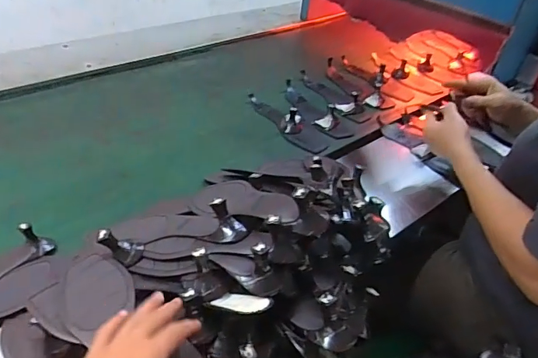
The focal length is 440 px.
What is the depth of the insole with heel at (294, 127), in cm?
98.5
